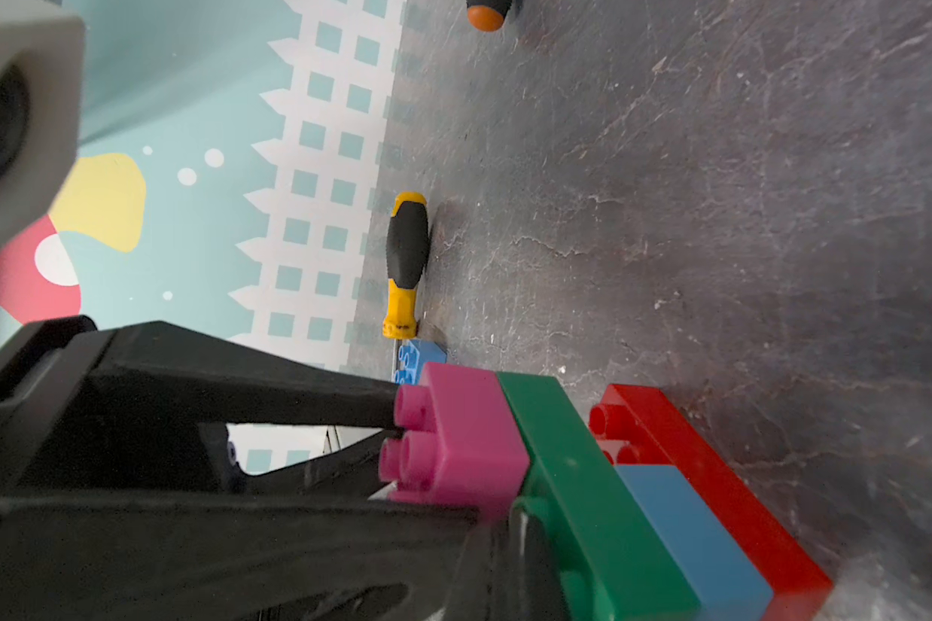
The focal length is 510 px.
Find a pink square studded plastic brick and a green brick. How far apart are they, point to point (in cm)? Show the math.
Pink square studded plastic brick: pixel (459, 462), depth: about 10.0 cm
Green brick: pixel (625, 584), depth: about 8.1 cm
Offset in the image plane: about 3.1 cm
Depth offset = 10.0 - 8.1 = 1.9 cm
Total distance = sqrt(offset in the image plane^2 + depth offset^2) = sqrt(3.1^2 + 1.9^2) = 3.6 cm
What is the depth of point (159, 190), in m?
0.611
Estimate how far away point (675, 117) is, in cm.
16.4
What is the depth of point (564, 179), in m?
0.221
